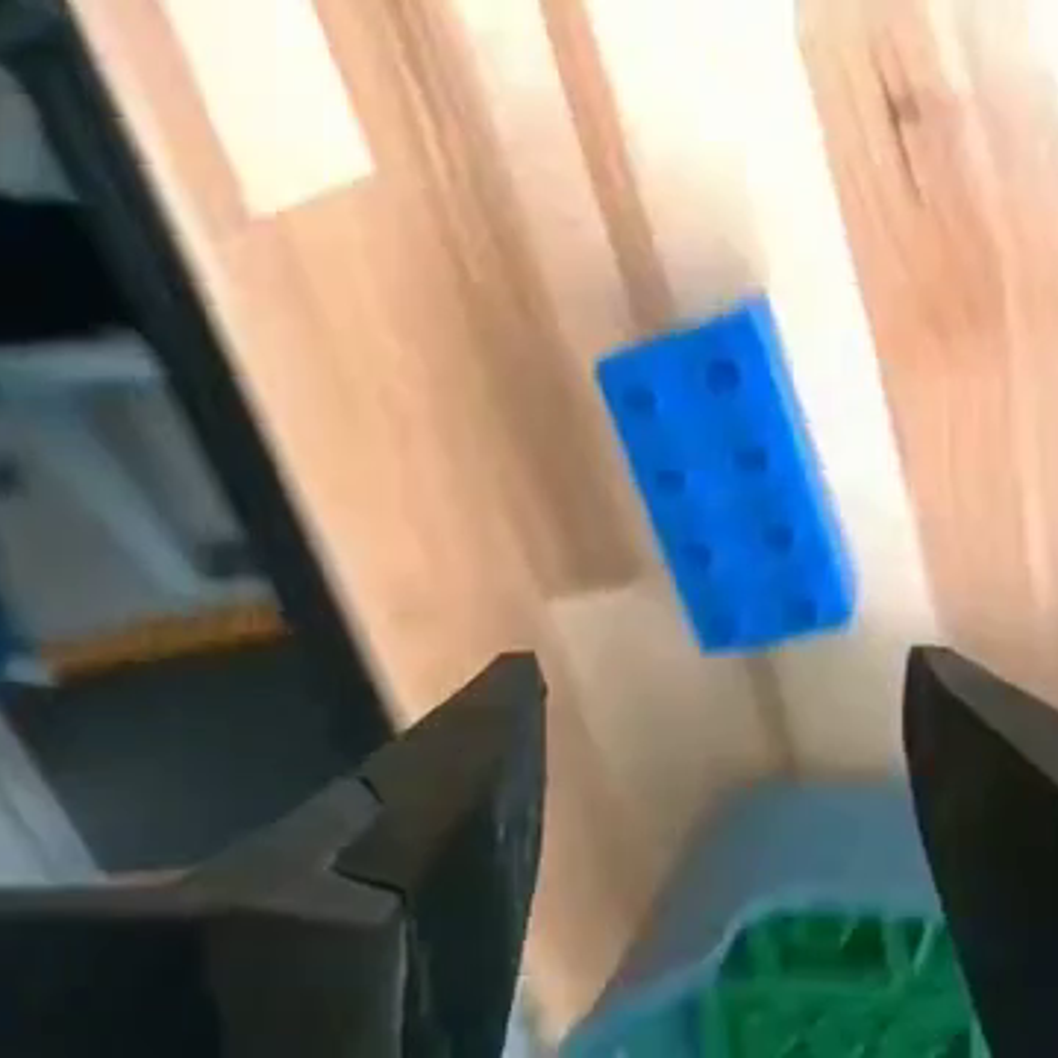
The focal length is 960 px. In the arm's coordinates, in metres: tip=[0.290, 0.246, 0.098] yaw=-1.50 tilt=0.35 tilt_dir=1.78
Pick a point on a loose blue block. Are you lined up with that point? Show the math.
Loose blue block: at (730, 506)
Where the gripper would land: (825, 470)
Offset right in the image ≈ -0.017 m
Offset up in the image ≈ -0.008 m
Image right, in the arm's axes = (cos(yaw), sin(yaw)) = (cos(-1.50), sin(-1.50)) = (0.071, -0.997)
Image up, in the arm's axes = (-sin(yaw), cos(yaw)) = (0.997, 0.071)
Move = offset right · image right + offset up · image up = -0.017 · (0.071, -0.997) + (-0.008) · (0.997, 0.071) = (-0.009, 0.016) m
New position = tip + move = (0.290, 0.246) + (-0.009, 0.016) = (0.281, 0.262) m
Distance to move = √((-0.009)² + 0.016²) = 0.018 m
Lined up (within 0.02 m)? 0.018 < 0.02, so yes
